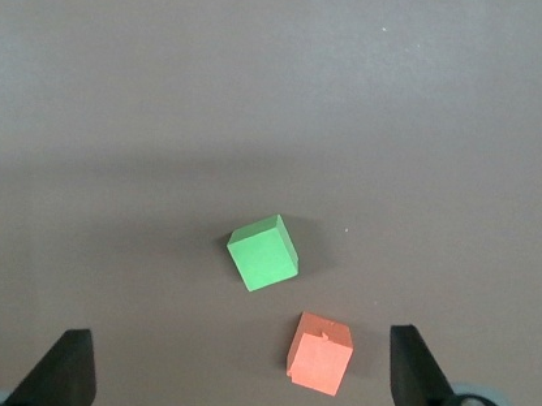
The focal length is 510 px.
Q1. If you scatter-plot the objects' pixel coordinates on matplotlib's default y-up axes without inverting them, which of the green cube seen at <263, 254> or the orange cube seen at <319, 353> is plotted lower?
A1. the green cube

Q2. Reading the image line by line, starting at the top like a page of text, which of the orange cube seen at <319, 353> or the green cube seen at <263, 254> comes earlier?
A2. the green cube

